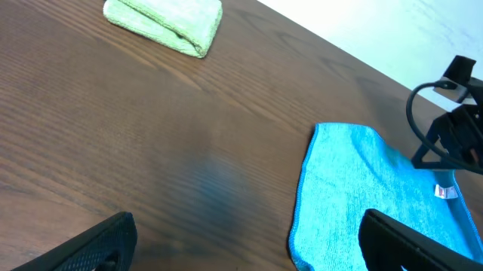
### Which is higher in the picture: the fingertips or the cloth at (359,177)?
The cloth at (359,177) is higher in the picture.

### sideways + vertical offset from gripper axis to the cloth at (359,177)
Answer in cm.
You'd move 16.3cm right and 13.0cm down.

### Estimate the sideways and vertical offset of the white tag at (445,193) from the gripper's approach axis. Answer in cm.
Move the gripper 31.6cm right and 17.5cm down.

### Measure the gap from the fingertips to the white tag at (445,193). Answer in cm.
Estimated at 42.9cm.

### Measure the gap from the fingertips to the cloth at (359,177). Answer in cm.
Estimated at 29.7cm.

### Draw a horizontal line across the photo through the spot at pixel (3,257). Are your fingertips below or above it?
The fingertips appear above the spot at pixel (3,257) in the photo.

